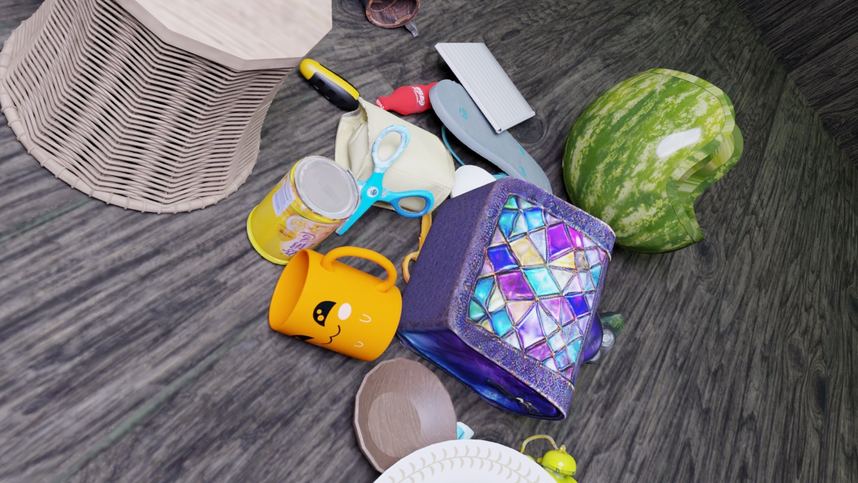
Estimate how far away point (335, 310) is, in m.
0.52
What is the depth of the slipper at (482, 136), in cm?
85.5
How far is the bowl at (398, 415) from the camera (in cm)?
58.4
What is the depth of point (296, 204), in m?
0.54
